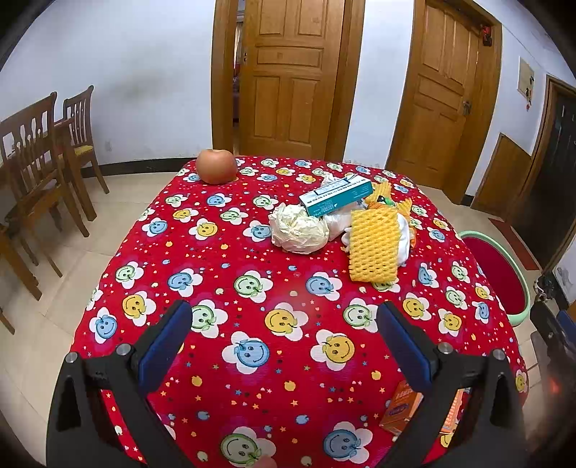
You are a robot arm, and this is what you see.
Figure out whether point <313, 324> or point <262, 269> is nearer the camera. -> Closer: point <313, 324>
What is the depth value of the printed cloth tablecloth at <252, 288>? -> Roughly 0.215 m from the viewpoint.
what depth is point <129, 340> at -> Approximately 0.148 m.
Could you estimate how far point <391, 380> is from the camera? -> It's about 0.145 m away.
